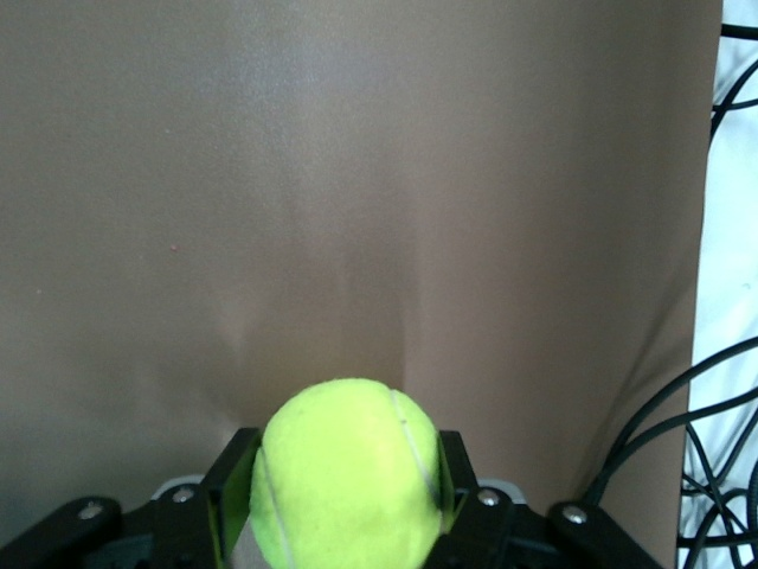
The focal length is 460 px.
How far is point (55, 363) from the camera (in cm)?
14.9
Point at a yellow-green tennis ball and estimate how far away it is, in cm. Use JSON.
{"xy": [346, 486], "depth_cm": 12.5}
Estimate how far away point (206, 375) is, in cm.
16.3
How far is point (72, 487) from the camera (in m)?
0.154
